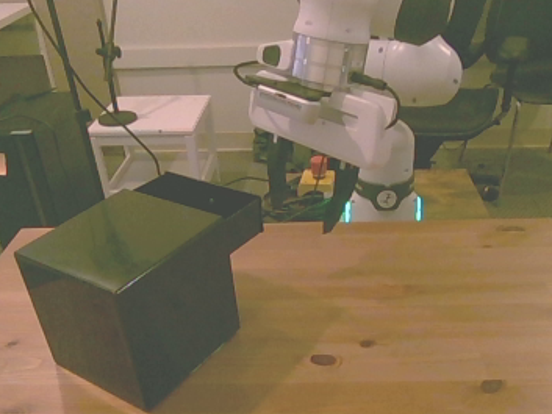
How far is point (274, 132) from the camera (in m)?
0.76
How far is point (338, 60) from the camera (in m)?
0.65
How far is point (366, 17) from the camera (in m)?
0.65
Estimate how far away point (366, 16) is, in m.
0.65
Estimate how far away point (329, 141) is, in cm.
70.0
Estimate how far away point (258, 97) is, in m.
0.76
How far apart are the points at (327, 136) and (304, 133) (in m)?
0.04
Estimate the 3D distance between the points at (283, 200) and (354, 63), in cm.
21.0
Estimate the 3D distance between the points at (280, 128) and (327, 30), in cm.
14.0
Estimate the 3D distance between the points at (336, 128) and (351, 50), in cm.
8.4
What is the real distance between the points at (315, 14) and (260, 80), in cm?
12.3
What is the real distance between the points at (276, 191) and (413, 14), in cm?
26.3
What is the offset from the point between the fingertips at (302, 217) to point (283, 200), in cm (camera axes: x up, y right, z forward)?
2.4, -2.4, 2.3
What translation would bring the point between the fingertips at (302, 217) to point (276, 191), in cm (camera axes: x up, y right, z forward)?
3.5, -3.4, 0.6
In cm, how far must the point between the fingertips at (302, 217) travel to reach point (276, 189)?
5.0
